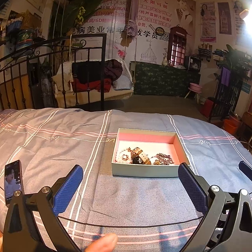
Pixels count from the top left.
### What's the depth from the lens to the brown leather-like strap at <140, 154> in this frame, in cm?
27.9 cm.

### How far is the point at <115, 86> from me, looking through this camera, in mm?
1595 mm.

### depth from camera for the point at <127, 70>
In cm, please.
182.9 cm.

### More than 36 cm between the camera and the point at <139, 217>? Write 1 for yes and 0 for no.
0

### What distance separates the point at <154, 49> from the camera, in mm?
2484 mm.

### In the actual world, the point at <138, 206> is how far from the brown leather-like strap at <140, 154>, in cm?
12.3 cm.

